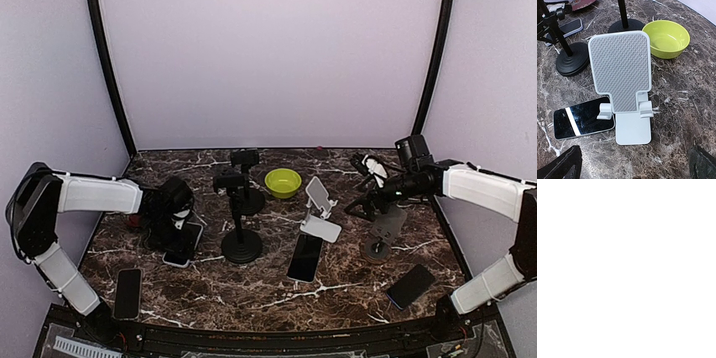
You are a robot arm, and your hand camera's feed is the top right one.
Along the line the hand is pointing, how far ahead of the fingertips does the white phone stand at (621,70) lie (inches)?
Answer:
Roughly 3 in ahead of the tips.
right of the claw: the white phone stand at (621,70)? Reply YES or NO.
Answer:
NO
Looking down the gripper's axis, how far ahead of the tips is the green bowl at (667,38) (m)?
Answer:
That'd be 0.28 m.
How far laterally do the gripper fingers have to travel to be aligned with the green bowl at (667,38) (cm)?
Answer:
8 cm to the right to line up with the green bowl at (667,38).
